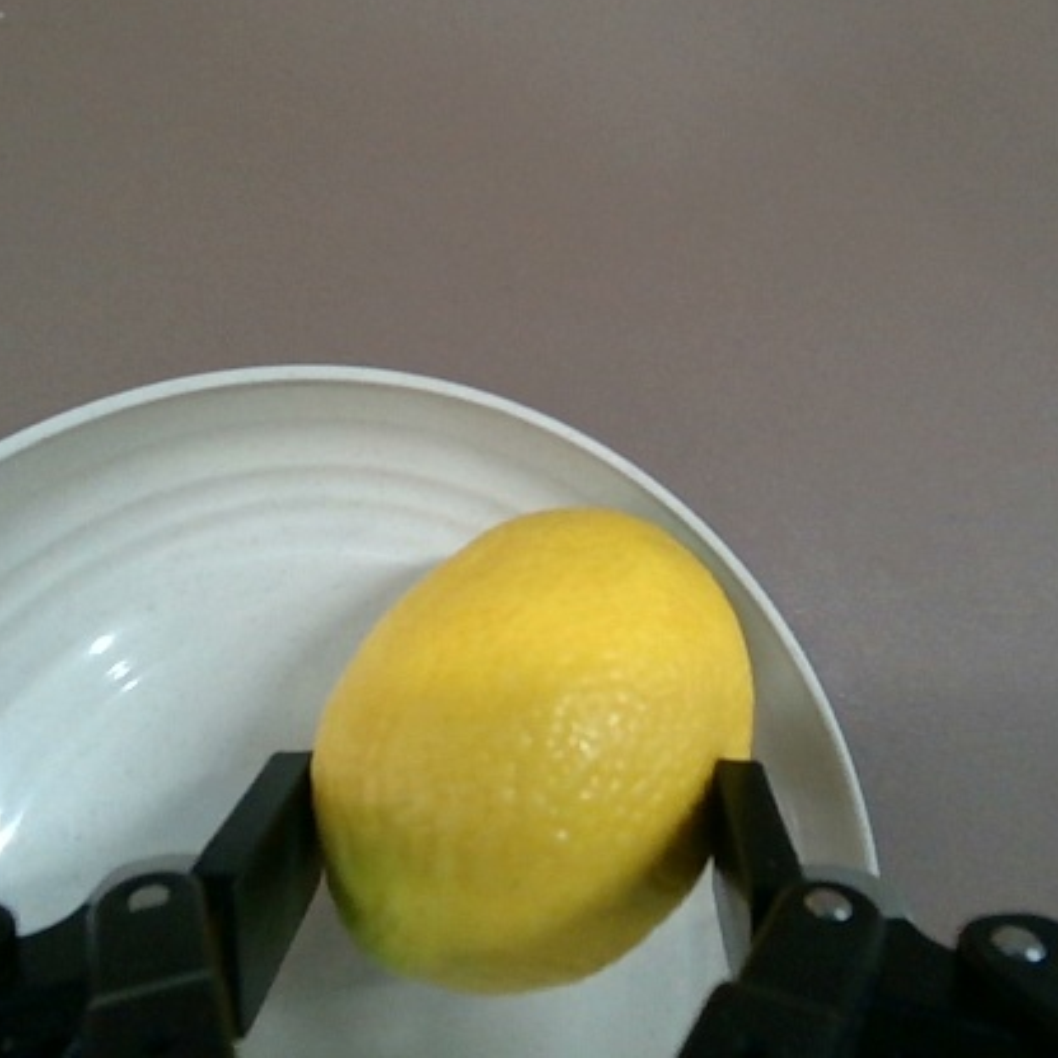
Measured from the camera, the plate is 0.165 m away.
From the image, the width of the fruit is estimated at 0.056 m.
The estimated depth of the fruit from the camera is 0.131 m.
